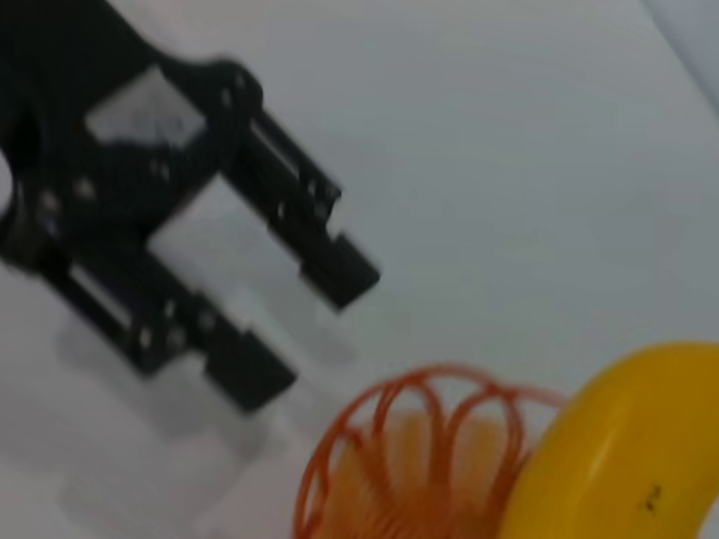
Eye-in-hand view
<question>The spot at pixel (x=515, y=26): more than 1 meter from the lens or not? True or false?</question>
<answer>False</answer>
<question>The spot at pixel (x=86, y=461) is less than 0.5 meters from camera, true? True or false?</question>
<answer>True</answer>
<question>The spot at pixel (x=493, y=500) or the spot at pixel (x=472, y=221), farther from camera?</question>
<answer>spot at pixel (x=472, y=221)</answer>
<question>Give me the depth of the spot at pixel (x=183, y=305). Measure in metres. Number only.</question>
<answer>0.202</answer>
